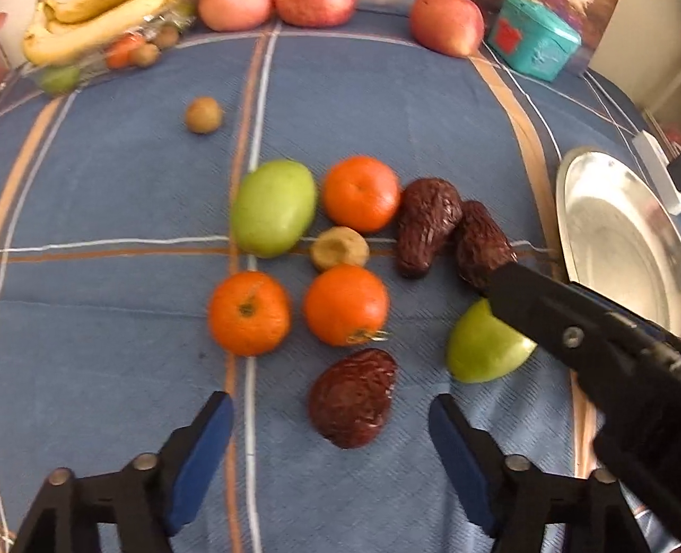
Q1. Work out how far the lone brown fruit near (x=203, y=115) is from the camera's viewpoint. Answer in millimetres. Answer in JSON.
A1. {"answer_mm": 175}

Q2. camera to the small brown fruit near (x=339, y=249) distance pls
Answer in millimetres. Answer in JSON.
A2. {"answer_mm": 148}

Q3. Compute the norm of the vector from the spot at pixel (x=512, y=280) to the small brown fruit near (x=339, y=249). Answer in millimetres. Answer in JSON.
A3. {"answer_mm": 80}

